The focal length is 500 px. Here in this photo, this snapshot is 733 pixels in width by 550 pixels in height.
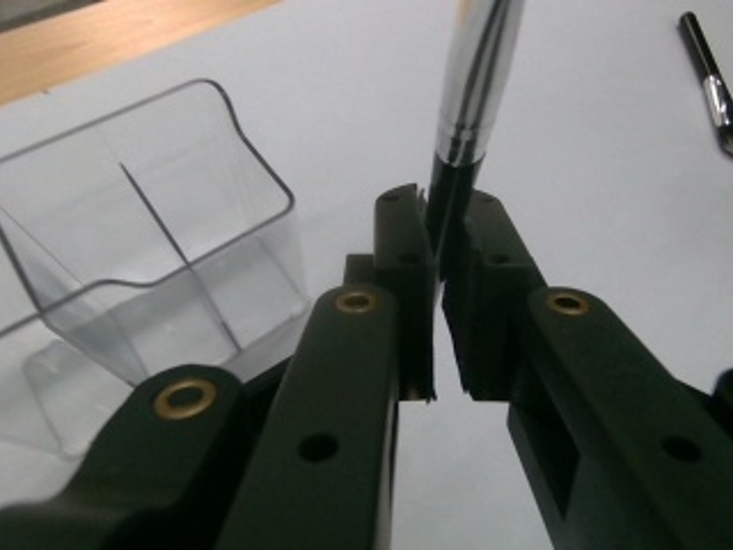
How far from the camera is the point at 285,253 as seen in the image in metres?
0.20

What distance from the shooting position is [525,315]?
7.9cm

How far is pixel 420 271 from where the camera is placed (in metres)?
0.09

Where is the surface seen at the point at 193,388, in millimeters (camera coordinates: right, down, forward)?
(-23, 15, 68)

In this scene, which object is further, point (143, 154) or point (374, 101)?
point (374, 101)

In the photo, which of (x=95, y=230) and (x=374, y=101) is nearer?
(x=95, y=230)

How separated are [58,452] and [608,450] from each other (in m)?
0.24

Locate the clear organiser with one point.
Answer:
(115, 262)

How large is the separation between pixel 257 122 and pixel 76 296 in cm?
19.9

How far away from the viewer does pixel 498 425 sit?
0.23 metres

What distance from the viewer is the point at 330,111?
0.32 meters

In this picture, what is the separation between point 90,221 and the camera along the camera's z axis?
0.21 meters

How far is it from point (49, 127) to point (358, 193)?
19.0 cm

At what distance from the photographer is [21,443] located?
21.0cm

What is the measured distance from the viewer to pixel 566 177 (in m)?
0.30

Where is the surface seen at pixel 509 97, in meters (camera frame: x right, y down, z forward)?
(0.098, -0.122, 0.333)

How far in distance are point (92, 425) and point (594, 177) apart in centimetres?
30.2

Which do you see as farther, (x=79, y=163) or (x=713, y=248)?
(x=713, y=248)
